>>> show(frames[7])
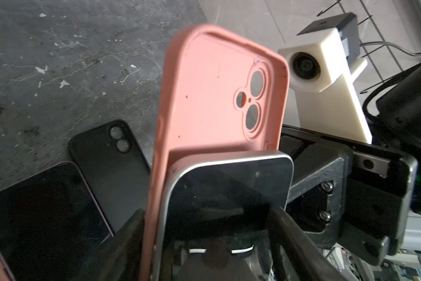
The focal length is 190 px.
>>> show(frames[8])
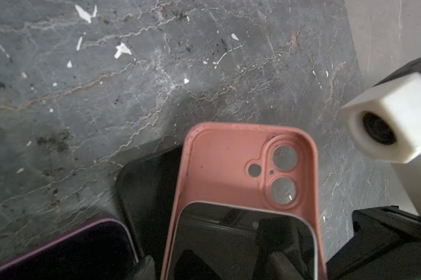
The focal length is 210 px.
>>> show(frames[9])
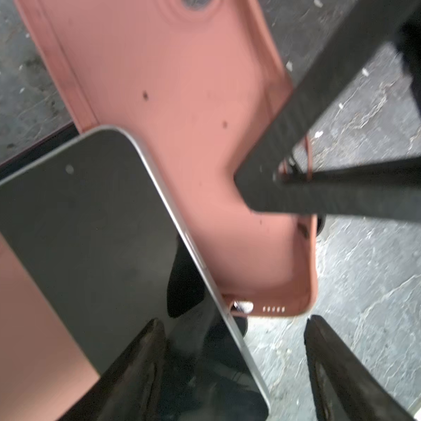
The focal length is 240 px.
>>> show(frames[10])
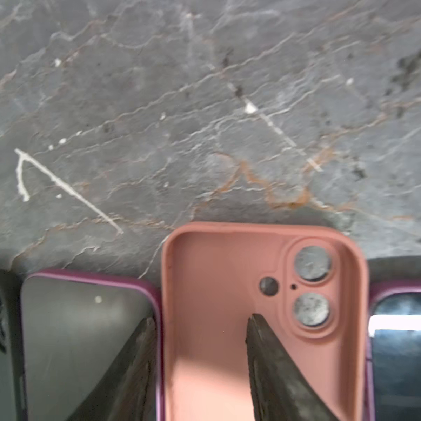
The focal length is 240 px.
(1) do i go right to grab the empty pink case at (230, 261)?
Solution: yes
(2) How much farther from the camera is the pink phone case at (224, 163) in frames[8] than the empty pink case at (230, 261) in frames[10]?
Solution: 0.9 inches
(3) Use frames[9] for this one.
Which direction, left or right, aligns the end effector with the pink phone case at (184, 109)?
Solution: left
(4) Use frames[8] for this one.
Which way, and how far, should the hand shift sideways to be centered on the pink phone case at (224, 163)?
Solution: 0.3 inches right
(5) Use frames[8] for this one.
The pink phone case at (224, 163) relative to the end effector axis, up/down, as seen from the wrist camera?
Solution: 1.1 inches up
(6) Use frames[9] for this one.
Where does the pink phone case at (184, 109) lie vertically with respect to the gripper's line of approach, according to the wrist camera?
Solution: 3.0 inches up
